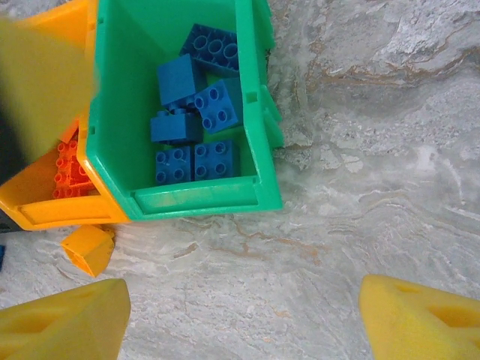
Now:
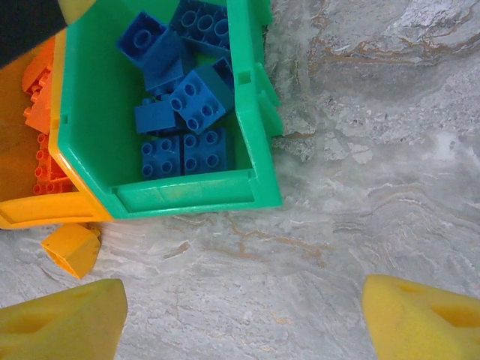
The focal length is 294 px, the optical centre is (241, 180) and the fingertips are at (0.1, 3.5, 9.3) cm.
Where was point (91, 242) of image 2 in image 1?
[106, 243]
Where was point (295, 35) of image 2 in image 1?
[294, 58]
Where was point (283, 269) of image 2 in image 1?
[283, 267]
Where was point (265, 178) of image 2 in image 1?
[268, 183]
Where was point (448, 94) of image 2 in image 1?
[428, 112]
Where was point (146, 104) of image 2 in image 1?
[161, 116]
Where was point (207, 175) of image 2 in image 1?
[216, 180]
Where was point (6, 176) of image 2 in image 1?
[29, 181]
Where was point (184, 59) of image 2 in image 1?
[195, 78]
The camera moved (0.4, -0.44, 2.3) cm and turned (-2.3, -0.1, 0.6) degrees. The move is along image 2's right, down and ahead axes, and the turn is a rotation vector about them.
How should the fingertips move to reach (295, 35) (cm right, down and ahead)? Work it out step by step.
Match in image 1: (294, 58)
Lens distortion: small
Corrected for the turn = (294, 58) rotated by (2.3, 0.1, -0.6) degrees = (294, 43)
Parallax in y = 43 - 35 = 8 px, too small to triangulate
Depth by eye ~ 21.7 cm
Right of the camera = (x - centre x) * depth / focal length = (295 - 241) * 21.7 / 294 = 4.0 cm
Down from the camera = (y - centre y) * depth / focal length = (35 - 180) * 21.7 / 294 = -10.7 cm
Offset = (right, down, depth) - fingertips = (4.0, -10.7, 21.7) - (0.1, 3.5, 9.3) = (3.9, -14.2, 12.4) cm
Between the fingers? no
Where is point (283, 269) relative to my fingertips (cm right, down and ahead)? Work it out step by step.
Match in image 1: (283, 267)
Lens distortion: small
Corrected for the turn = (283, 267) rotated by (2.3, 0.1, -0.6) degrees = (284, 254)
Parallax in y = 254 - 269 = -15 px
Pixels from centre = 254 - 180 = 74 px
Depth = (focal length * move down - pixels from centre * move ahead) / parallax = (294 * (-0.44) - 74 * 2.3) / (-15) = (-129.36 - 170.2) / (-15) = -299.56 / (-15) = 20.0 cm
Right of the camera = (x - centre x) * depth / focal length = (283 - 241) * 20.0 / 294 = 2.9 cm
Down from the camera = (y - centre y) * depth / focal length = (269 - 180) * 20.0 / 294 = 6.1 cm
Offset = (right, down, depth) - fingertips = (2.9, 6.1, 20.0) - (0.1, 3.5, 9.3) = (2.8, 2.6, 10.7) cm
Between the fingers? no
